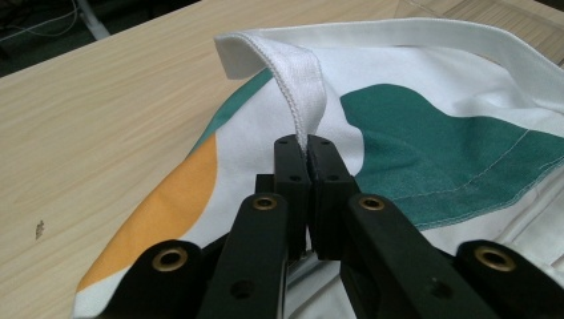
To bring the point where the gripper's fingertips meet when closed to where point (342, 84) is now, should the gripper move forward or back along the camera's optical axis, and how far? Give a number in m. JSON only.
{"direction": "forward", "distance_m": 0.111}

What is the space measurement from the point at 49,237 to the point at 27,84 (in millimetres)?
203

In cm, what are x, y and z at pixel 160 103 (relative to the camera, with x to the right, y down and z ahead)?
(-13.2, -6.1, 31.3)

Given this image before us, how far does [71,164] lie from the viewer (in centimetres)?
26.8

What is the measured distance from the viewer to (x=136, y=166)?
26.7 centimetres

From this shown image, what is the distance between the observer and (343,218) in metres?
0.076

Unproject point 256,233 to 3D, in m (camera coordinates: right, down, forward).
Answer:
(-0.006, 0.016, 0.064)

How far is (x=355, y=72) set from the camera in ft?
0.759

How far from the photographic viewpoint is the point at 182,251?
0.206 ft

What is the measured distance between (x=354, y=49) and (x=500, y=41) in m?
0.109

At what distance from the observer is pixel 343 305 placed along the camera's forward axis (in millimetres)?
179

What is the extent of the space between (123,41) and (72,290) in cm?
30.1

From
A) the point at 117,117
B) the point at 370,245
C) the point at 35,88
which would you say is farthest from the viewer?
the point at 35,88

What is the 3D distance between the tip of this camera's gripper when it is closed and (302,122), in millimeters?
17

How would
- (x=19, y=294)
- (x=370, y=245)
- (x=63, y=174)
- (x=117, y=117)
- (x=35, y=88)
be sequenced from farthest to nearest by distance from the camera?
1. (x=35, y=88)
2. (x=117, y=117)
3. (x=63, y=174)
4. (x=19, y=294)
5. (x=370, y=245)

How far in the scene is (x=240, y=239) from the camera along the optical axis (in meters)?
0.062

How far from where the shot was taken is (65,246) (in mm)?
226

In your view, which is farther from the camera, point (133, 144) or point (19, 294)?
point (133, 144)

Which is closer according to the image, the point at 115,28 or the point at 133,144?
the point at 133,144

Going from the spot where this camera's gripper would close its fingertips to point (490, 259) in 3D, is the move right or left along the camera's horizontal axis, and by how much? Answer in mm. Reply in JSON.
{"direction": "right", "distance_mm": 33}

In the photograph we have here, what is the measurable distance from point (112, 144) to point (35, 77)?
5.94 inches

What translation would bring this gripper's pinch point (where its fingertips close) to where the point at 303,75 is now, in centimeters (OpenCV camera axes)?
(-0.1, -3.7, 0.8)

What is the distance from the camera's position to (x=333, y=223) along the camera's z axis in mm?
83

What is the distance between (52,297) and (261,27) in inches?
14.37

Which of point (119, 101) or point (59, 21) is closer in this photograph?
point (119, 101)

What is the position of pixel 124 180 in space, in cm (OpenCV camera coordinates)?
(-14.2, 1.9, 25.9)

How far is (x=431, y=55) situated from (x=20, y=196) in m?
0.374
